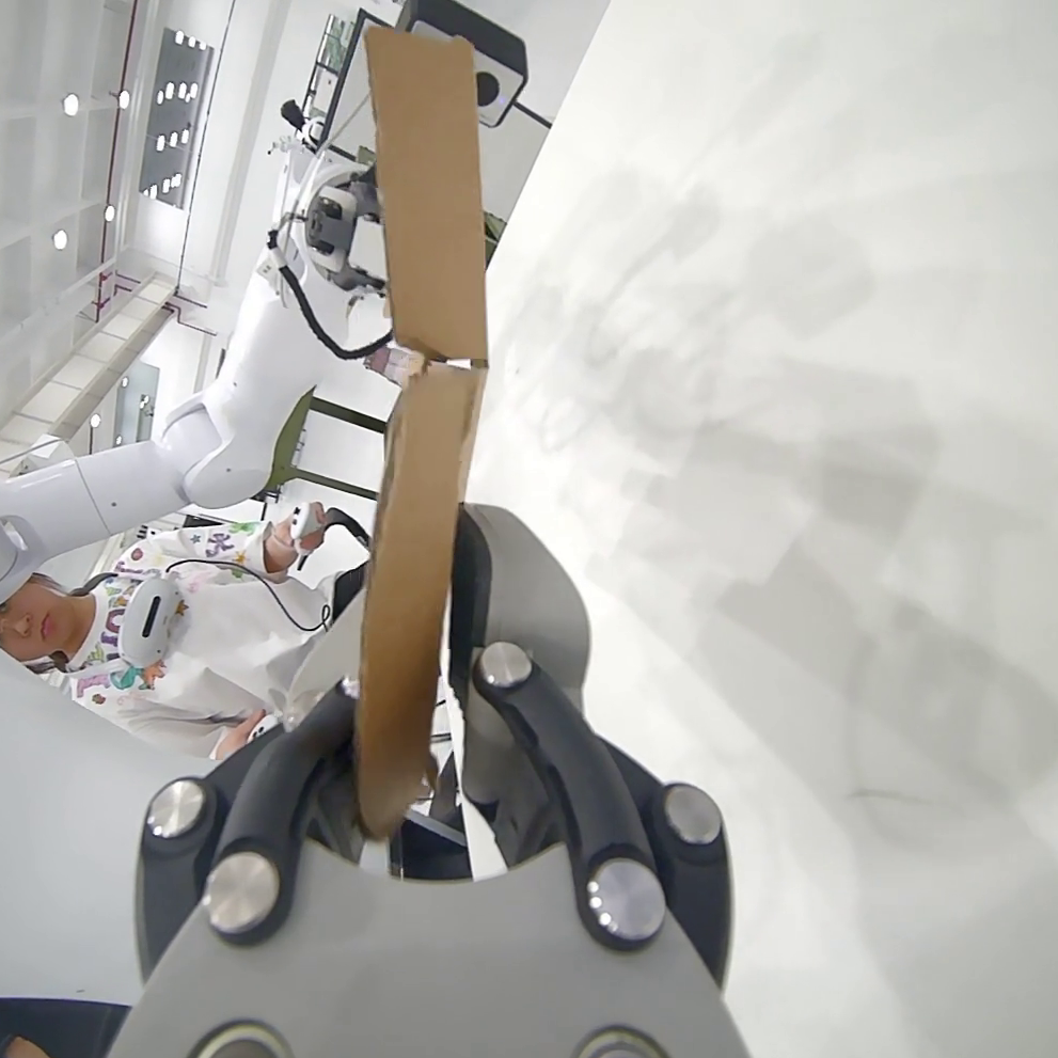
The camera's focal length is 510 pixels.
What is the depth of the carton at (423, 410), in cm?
8.6
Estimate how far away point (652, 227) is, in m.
0.345
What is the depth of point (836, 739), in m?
0.179
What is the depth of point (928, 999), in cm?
13.2
